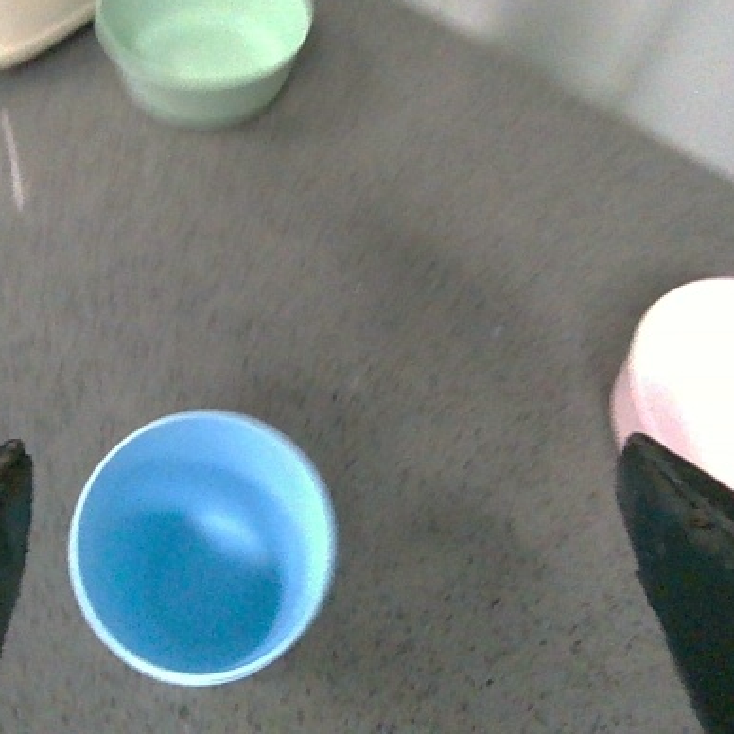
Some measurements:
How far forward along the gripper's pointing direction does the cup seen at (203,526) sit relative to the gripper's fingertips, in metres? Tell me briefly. About 0.161 metres.
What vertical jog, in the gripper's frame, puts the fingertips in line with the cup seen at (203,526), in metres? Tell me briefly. It's 0.190 metres down.
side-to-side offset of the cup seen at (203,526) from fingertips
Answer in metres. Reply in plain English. 0.034 metres to the left to line up with the cup seen at (203,526).
